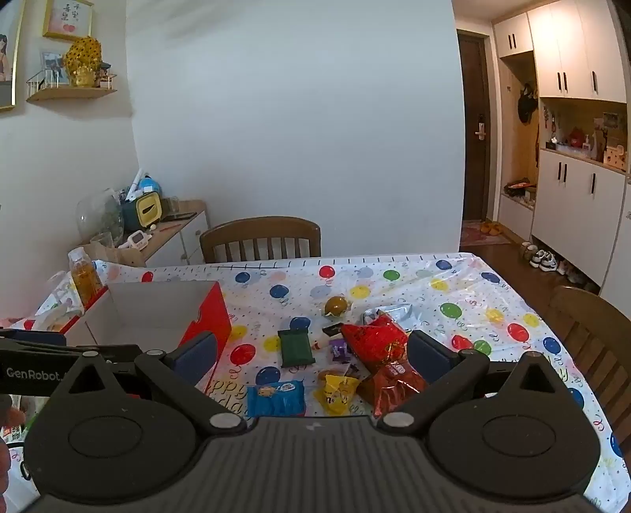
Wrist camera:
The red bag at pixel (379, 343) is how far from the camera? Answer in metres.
Looks like 0.40 metres.
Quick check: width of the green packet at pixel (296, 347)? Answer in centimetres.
My estimate is 5 centimetres.
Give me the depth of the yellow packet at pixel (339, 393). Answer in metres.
0.35 metres from the camera.
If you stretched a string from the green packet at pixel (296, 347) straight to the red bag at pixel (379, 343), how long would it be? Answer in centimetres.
My estimate is 14 centimetres.
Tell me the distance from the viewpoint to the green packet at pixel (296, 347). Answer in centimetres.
About 47 centimetres.
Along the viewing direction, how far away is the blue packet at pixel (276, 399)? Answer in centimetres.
It's about 35 centimetres away.
